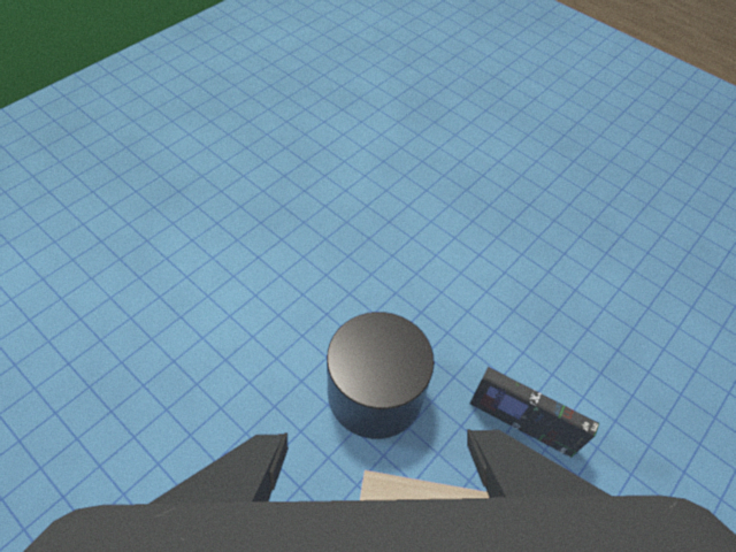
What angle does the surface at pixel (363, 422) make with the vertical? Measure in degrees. Roughly 0 deg
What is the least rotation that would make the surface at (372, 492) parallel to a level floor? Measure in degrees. Roughly 0 deg
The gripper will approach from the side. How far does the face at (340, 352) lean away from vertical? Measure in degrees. Roughly 90 deg
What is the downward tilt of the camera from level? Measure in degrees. Roughly 55 deg
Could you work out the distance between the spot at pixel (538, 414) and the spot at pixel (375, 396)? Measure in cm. Roughly 8 centimetres
